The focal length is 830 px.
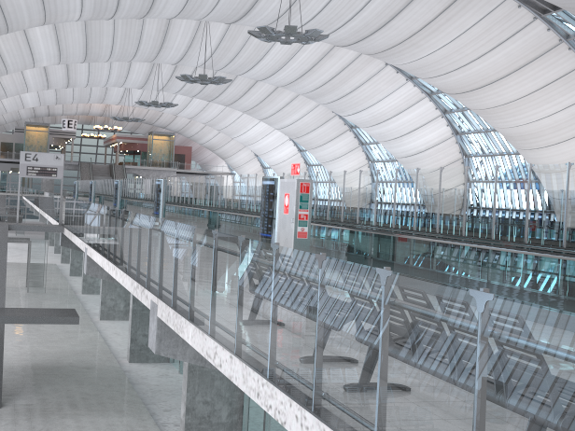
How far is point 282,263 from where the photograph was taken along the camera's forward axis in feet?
20.5

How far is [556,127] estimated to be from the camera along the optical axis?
52.7 m

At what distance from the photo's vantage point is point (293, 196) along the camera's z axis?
16.4m

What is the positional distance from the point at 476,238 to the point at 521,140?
141ft

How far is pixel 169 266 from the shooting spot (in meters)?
10.4

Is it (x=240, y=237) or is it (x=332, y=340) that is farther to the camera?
(x=240, y=237)

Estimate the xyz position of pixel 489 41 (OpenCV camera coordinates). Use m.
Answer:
(11.68, -10.09, 48.28)

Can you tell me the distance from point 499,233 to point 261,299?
8.78 m

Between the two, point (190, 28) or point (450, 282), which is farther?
point (190, 28)

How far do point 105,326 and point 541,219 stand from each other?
1137 inches

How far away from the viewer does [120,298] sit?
134ft

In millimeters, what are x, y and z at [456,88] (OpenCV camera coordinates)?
(10878, -8207, 53640)

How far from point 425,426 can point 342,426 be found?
1042 mm

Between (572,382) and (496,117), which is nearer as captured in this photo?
(572,382)

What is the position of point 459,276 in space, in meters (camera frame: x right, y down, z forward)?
(2.63, 0.93, 12.86)

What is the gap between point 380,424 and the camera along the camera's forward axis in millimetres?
4588

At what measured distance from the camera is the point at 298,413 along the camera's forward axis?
19.2 feet

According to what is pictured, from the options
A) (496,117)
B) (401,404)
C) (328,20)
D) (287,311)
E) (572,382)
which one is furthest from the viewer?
(496,117)

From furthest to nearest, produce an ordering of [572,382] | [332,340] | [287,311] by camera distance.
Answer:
[287,311], [332,340], [572,382]

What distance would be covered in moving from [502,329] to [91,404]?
22461 mm

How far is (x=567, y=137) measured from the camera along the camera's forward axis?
53.0 meters

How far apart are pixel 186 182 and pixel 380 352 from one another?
115 ft

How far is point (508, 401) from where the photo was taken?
3.48 metres
